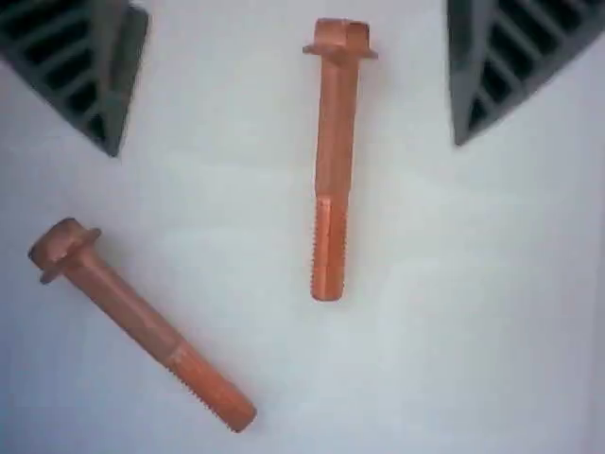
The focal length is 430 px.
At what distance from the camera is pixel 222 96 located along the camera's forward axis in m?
0.28

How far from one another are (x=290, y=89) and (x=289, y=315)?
14.5 centimetres

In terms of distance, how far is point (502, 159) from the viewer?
0.28 meters

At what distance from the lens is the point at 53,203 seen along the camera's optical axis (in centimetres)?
26.8

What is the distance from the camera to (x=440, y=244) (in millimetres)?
275

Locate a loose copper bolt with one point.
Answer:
[333,161]

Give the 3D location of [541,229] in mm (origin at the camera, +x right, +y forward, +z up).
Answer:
(155, 278, -2)

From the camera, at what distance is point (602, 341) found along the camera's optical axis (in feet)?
0.90

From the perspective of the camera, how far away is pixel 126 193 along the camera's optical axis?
0.27 metres

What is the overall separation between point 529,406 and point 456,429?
0.05 meters

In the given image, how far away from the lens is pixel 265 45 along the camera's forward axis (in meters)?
0.28

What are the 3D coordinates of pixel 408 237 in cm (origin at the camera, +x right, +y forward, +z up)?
(6.9, 27.4, -0.7)

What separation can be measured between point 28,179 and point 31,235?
0.04m

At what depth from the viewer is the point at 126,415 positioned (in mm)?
261

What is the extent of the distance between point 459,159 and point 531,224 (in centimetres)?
6.3
